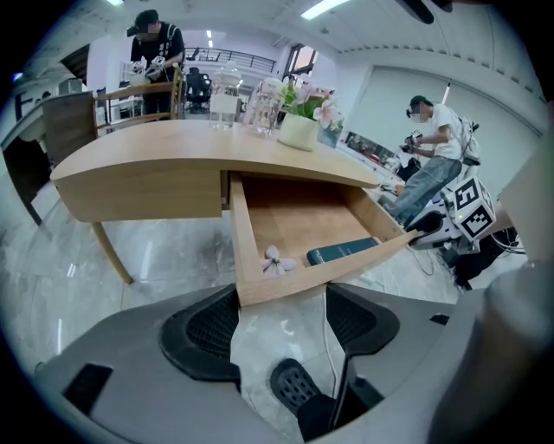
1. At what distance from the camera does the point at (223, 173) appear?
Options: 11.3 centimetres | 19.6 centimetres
19.6 centimetres
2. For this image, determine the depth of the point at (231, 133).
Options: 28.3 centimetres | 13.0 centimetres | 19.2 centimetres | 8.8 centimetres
28.3 centimetres
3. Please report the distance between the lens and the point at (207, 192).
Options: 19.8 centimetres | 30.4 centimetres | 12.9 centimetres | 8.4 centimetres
19.8 centimetres
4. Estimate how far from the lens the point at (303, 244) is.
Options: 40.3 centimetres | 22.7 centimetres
22.7 centimetres
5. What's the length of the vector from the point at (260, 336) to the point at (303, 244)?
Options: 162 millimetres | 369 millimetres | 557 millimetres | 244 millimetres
369 millimetres
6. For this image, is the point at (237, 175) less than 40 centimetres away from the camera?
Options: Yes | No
Yes
